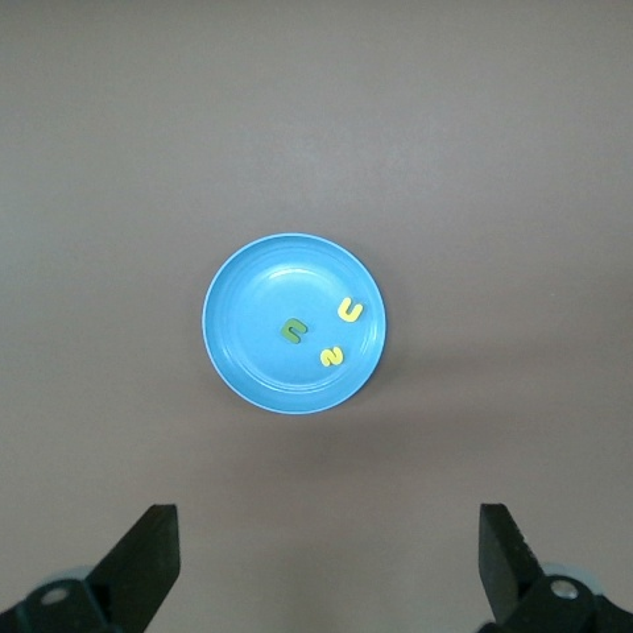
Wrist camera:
| the blue plate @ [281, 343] side relative to gripper (left/right) | left |
| the blue plate up/down from approach axis (gripper frame) | 0.1 inches up |
| end effector to the blue plate axial | 16.1 inches |
